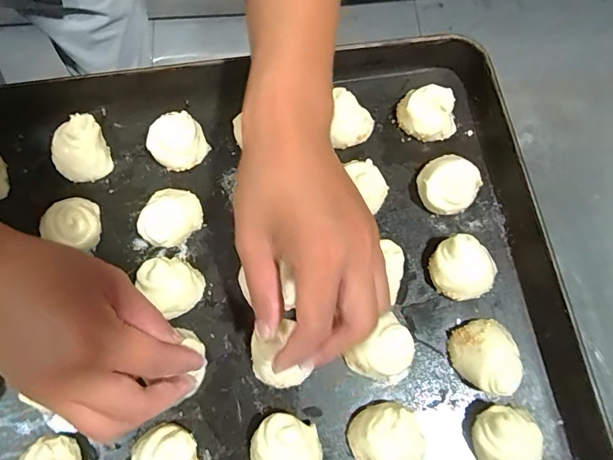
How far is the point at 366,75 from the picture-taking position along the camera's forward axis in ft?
1.25

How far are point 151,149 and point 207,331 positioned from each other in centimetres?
14.7

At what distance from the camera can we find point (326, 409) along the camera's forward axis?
1.027 feet

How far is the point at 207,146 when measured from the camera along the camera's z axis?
0.36m

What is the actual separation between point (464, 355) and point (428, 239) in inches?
3.45

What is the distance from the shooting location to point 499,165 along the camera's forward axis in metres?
0.35

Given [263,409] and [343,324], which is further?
[263,409]

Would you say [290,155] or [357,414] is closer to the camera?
[290,155]

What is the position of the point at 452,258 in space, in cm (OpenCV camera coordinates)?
(10.0, 2.0, 31.7)

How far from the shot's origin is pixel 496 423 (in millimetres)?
288

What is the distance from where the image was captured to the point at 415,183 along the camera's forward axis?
359mm

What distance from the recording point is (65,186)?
1.156ft

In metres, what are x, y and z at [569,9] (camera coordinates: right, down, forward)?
(0.887, -0.748, 1.565)

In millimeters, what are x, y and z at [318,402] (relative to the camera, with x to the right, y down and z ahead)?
(8, 119, 314)

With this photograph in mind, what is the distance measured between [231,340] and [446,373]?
0.499 feet

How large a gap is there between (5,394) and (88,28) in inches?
17.99

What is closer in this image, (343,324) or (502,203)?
(343,324)

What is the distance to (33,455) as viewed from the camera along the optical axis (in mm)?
276

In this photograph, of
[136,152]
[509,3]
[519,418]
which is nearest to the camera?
[519,418]

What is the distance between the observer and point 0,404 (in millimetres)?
303

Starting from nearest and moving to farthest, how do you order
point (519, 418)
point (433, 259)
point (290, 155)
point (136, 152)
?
1. point (290, 155)
2. point (519, 418)
3. point (433, 259)
4. point (136, 152)

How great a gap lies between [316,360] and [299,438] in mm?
60

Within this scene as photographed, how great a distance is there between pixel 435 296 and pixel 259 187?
0.17 m
